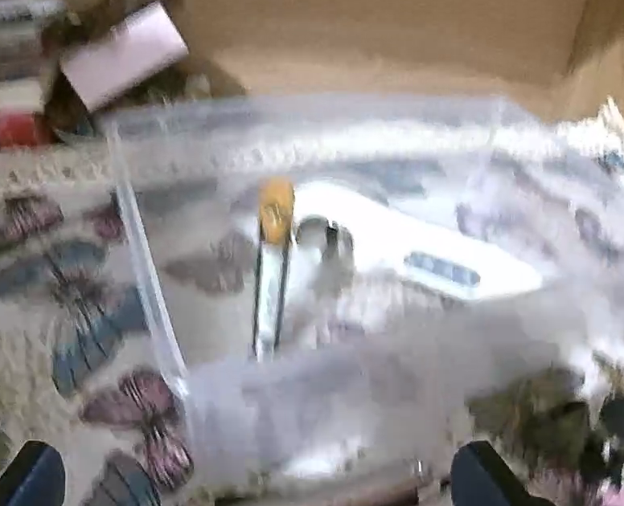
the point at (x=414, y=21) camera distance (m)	0.40
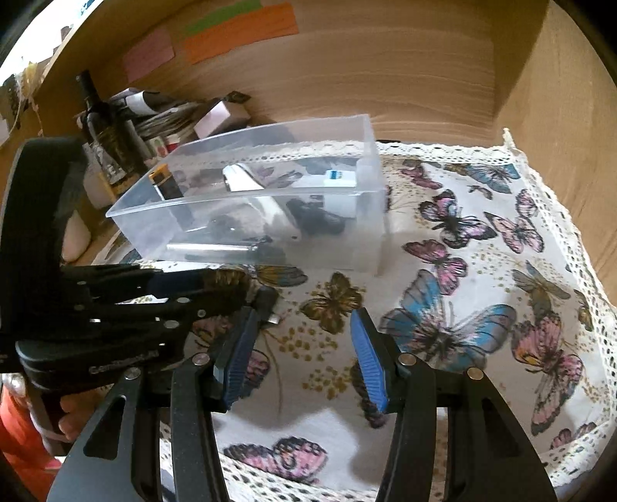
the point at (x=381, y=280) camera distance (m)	0.16
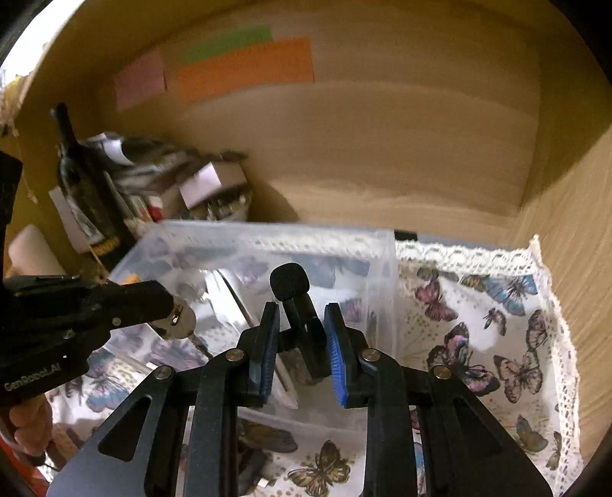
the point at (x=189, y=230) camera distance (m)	0.24
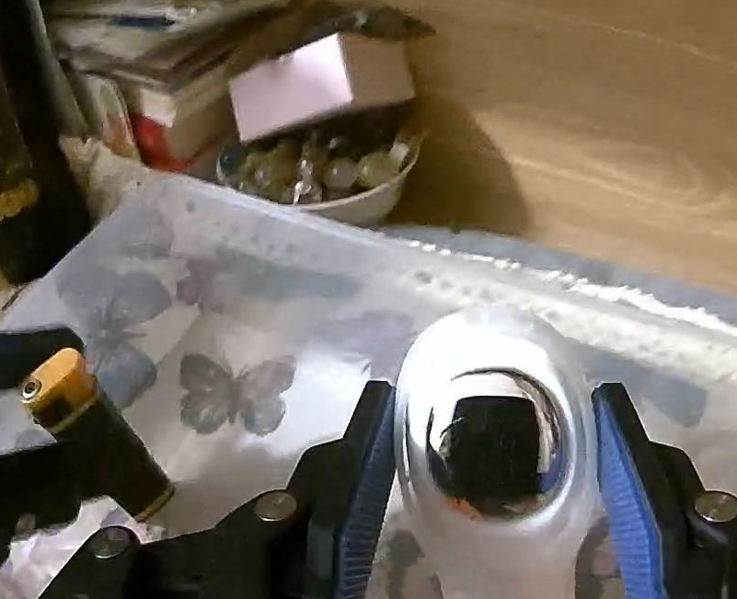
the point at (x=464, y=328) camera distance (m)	0.12
